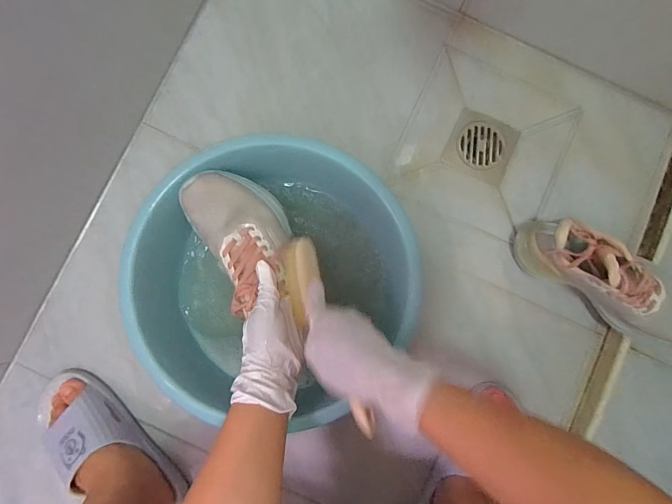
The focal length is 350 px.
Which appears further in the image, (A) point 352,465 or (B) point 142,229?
(A) point 352,465

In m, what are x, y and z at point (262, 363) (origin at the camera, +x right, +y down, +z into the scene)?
(-0.075, 0.114, 0.357)

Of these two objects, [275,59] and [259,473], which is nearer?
[259,473]

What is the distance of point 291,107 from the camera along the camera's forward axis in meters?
0.557

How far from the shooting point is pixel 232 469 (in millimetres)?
293

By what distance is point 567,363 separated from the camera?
529 mm

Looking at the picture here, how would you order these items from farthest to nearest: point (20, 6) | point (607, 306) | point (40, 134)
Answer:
point (607, 306) > point (40, 134) > point (20, 6)

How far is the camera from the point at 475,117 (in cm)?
56.2

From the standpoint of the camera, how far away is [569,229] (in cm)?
45.1

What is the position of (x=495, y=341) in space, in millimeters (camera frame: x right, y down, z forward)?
(244, 136, 531)

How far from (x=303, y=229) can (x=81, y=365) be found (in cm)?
38.1

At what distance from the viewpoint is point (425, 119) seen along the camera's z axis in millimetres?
560

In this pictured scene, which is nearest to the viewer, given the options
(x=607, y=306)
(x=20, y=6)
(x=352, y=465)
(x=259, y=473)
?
(x=259, y=473)

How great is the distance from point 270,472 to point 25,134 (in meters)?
0.479

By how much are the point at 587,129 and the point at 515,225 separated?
0.670 ft

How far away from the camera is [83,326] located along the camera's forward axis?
51.1cm

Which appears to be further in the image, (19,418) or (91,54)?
(19,418)

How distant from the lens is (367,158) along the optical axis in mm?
557

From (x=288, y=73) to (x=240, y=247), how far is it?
31.7cm

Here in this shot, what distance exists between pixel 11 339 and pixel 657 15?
1.014 meters

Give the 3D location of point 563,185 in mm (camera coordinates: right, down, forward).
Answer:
(361, -107, 553)

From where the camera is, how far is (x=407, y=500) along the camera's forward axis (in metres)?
0.501

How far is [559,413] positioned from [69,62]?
0.815m
